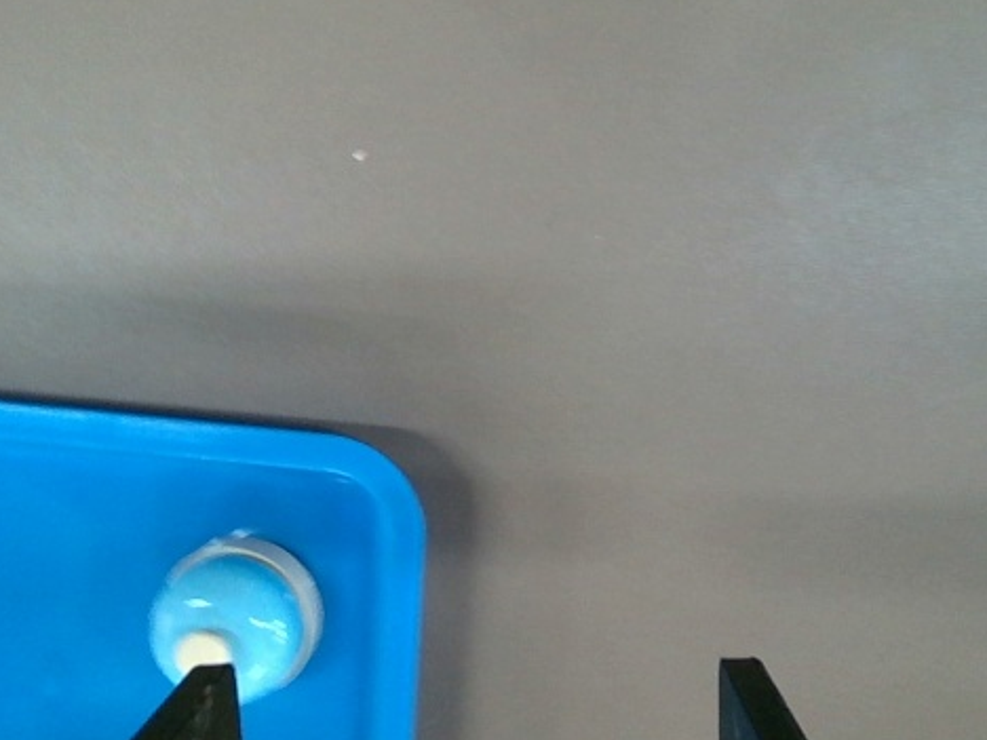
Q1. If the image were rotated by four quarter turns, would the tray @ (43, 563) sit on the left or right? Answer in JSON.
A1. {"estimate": "left"}

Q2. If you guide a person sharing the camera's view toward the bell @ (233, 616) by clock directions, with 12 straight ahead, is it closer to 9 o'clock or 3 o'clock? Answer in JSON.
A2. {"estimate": "9 o'clock"}

